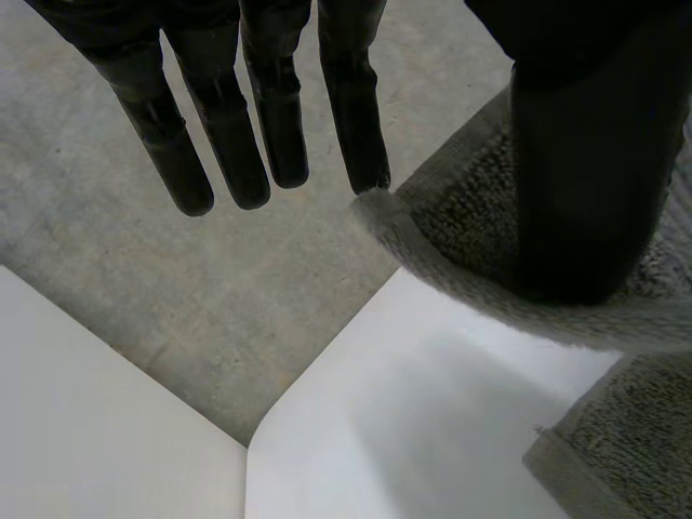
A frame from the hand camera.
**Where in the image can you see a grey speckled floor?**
(162,281)

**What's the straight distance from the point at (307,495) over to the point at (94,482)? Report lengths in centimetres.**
15 cm

